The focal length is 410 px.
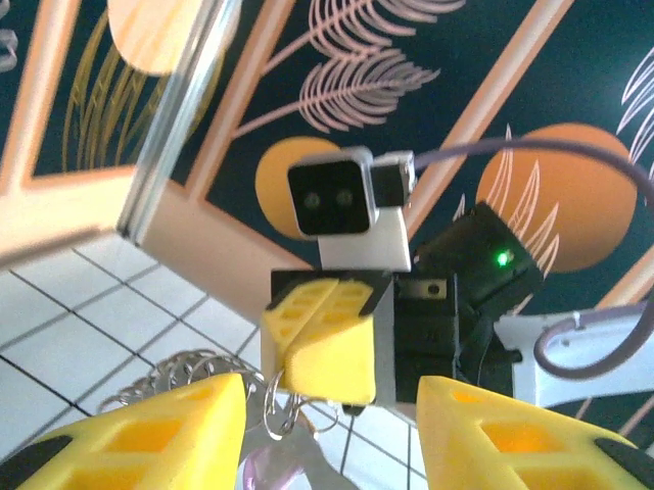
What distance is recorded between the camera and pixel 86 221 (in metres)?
0.658

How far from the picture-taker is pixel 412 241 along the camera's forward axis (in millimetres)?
680

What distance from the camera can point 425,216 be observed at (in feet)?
2.177

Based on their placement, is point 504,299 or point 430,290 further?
point 504,299

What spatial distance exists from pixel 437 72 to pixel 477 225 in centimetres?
41.8

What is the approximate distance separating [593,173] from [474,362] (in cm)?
47.3

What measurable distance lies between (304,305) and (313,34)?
57.0cm

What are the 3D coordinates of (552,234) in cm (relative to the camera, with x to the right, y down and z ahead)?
(35.6, -2.0, 62.9)

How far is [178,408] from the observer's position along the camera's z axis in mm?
73

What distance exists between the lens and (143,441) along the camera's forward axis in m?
0.072

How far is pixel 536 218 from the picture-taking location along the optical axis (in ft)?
2.060

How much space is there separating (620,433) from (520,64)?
629mm

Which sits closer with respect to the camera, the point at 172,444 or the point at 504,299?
the point at 172,444

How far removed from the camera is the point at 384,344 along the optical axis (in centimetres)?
16.9

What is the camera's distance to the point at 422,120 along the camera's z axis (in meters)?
0.623

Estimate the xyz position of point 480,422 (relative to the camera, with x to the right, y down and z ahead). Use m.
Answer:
(0.027, 0.030, 0.070)

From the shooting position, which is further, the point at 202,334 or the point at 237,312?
the point at 237,312
